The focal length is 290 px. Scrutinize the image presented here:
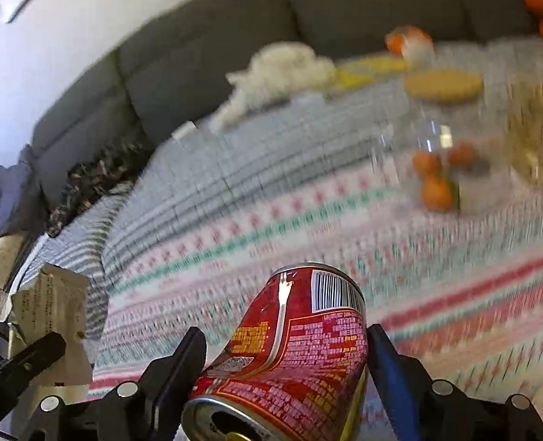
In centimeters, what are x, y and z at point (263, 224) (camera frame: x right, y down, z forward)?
(-0.9, 0.5, 35.3)

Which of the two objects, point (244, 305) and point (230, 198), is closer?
point (244, 305)

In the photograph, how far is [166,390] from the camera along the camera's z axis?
7.0 cm

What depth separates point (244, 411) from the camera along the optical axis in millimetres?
63

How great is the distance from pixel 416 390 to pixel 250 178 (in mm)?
363

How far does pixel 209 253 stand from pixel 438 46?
0.815 m

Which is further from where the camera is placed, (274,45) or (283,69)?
(274,45)

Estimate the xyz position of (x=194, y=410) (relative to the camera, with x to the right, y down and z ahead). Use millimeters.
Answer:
(-24, 56, 71)

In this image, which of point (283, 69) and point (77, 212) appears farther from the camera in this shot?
point (77, 212)

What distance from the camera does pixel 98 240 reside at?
0.533 metres

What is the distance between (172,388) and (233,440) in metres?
0.025

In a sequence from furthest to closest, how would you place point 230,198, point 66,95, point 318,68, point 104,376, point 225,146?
point 66,95 → point 318,68 → point 225,146 → point 230,198 → point 104,376

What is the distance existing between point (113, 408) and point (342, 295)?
0.092 meters

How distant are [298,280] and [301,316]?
0.059 ft

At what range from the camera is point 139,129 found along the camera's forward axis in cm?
84.7

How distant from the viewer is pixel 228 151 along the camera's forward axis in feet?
1.489

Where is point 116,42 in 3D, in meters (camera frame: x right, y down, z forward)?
(-0.599, -0.712, 0.847)

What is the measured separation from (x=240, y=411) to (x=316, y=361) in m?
0.032

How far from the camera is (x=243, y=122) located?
561 mm

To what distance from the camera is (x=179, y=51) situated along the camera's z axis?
0.761 m

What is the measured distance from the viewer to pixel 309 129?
0.395 meters

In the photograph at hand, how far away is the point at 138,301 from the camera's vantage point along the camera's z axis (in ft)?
1.174

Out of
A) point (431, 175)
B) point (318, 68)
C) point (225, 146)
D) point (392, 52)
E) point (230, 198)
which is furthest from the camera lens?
point (392, 52)
